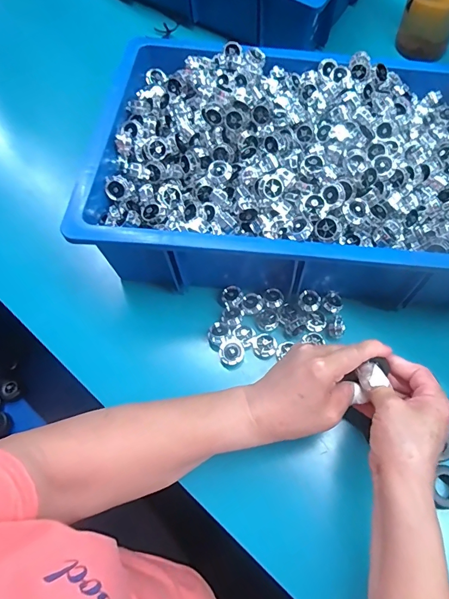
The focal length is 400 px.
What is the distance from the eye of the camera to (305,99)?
49.0cm

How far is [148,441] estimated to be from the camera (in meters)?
0.349

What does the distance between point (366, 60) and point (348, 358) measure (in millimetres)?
383

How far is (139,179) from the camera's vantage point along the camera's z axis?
1.487 feet

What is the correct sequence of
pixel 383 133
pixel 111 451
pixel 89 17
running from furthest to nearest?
1. pixel 89 17
2. pixel 383 133
3. pixel 111 451

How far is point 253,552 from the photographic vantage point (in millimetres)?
358

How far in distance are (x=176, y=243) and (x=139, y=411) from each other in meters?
0.155

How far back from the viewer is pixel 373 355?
1.135ft

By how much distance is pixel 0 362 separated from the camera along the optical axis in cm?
73.8

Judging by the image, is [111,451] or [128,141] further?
[128,141]

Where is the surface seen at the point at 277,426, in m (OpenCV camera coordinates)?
(0.046, 0.107, 0.334)

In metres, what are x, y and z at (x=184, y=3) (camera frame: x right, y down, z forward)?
(-0.065, -0.513, 0.703)

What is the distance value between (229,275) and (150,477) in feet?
0.734

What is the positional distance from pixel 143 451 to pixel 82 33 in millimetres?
1057

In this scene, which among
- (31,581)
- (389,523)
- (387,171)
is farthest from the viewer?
(387,171)

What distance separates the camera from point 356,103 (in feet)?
1.457

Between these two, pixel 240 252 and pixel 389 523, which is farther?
pixel 240 252

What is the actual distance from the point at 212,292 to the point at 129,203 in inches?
5.21

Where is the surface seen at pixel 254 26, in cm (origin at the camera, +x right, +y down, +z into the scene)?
(5.4, -45.3, 65.8)

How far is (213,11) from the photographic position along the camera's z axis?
684 millimetres

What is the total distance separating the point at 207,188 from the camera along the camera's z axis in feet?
1.419

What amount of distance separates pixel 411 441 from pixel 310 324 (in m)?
0.174
